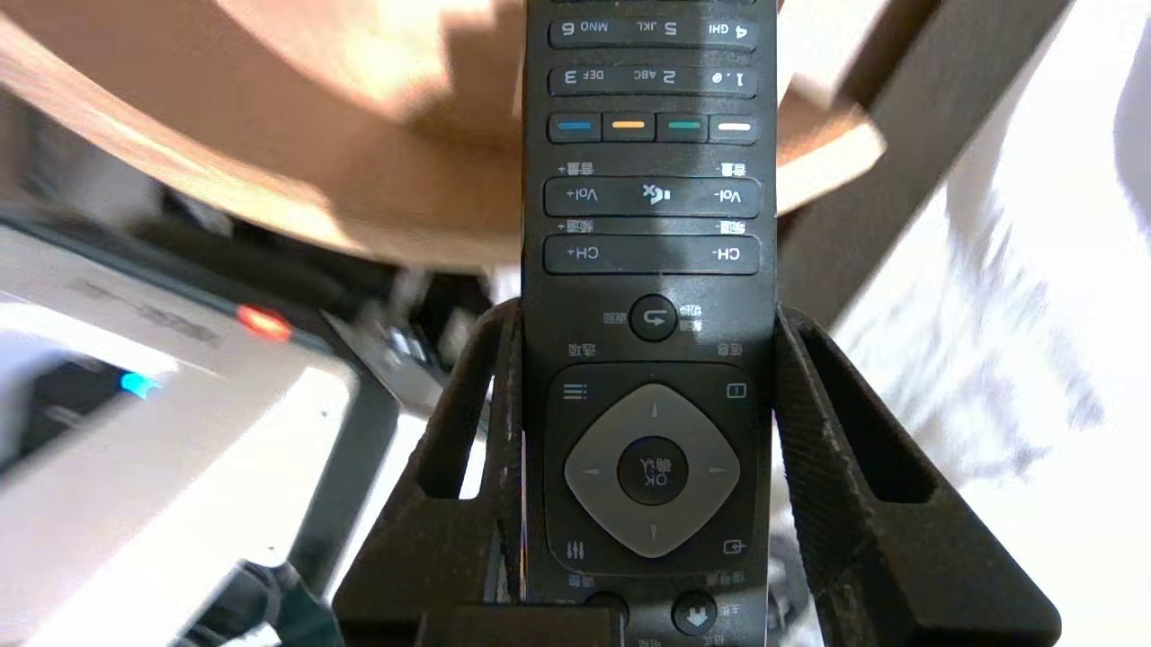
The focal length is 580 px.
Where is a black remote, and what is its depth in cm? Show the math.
Location: (649, 70)
Edges: (524, 323), (772, 323)
Size in pixels = 772 - 524 = 248 px
True size ~ 3.8 cm
Distance from the camera = focal length * true size / size in pixels = 580 * 3.8 / 248 = 8.9 cm
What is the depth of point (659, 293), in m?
0.087
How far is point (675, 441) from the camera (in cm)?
8.4
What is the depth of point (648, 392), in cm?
8.5
